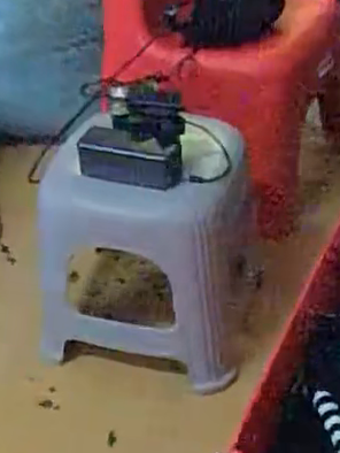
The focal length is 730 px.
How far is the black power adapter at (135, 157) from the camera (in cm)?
98.3
